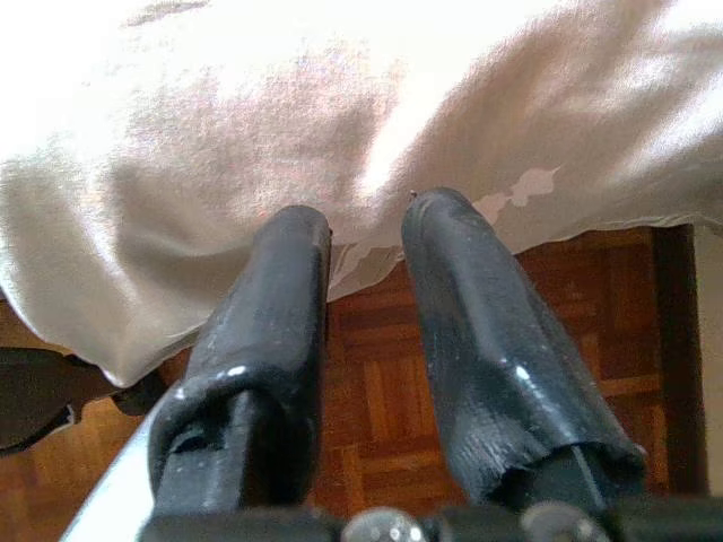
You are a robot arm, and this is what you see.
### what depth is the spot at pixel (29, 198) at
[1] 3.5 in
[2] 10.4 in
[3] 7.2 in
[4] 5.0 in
4

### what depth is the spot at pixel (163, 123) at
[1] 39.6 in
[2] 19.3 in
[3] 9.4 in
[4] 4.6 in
4

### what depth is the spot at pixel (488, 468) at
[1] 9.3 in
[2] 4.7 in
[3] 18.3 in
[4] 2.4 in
4

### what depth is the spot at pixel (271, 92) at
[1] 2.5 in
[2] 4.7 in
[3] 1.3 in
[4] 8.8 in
2

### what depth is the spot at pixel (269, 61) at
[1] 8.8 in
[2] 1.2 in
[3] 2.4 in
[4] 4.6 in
4

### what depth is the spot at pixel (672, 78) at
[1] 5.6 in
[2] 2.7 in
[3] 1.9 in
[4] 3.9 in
1

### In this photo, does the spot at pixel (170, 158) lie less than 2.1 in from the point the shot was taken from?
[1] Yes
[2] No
2

